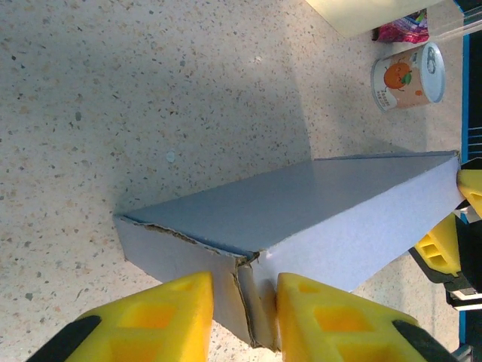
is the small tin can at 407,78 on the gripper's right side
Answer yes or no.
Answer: yes
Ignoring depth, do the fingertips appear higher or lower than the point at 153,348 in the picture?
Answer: higher
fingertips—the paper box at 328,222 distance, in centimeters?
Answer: 4.1 centimeters
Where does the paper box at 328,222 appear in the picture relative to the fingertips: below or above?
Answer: above
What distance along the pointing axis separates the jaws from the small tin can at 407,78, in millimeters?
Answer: 307 millimeters
